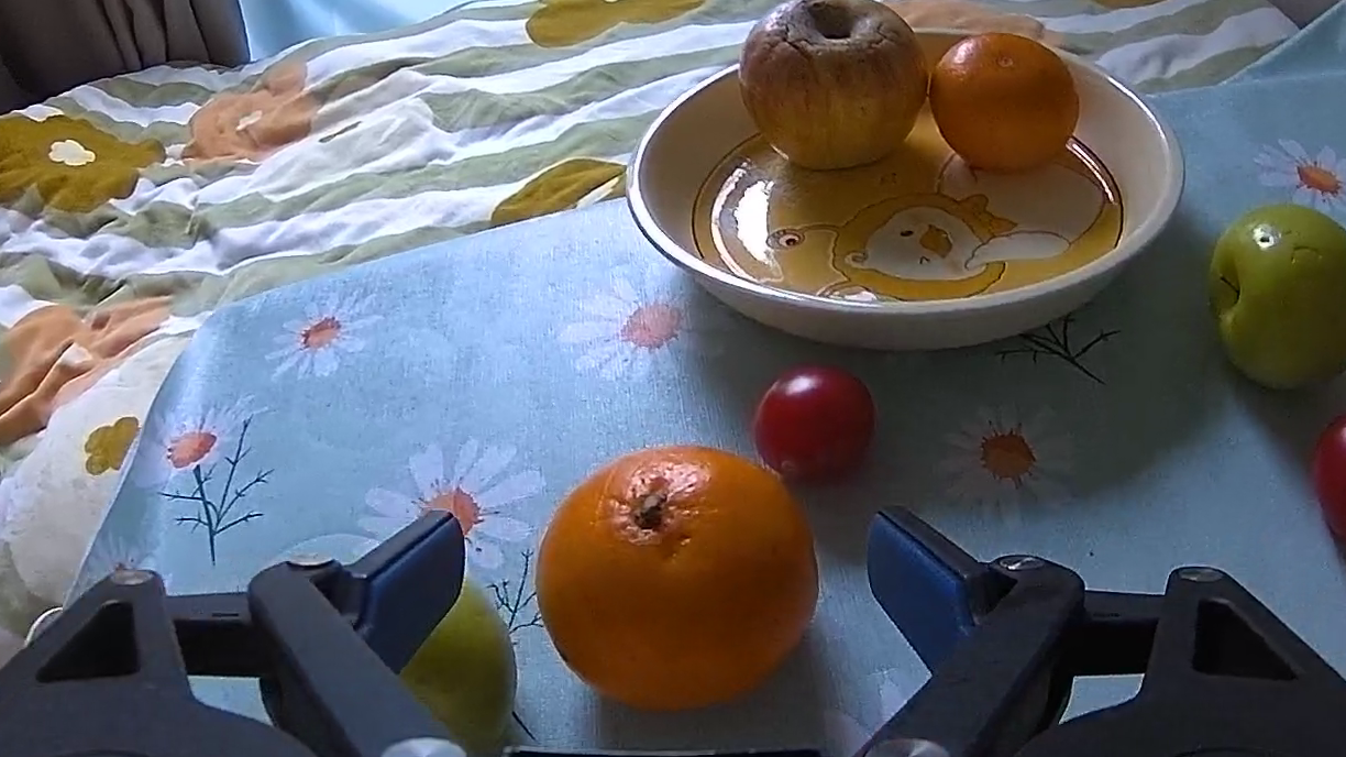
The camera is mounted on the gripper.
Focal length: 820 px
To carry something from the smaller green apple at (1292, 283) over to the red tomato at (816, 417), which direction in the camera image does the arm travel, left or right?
left
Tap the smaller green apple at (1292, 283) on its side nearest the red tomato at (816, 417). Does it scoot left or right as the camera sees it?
right
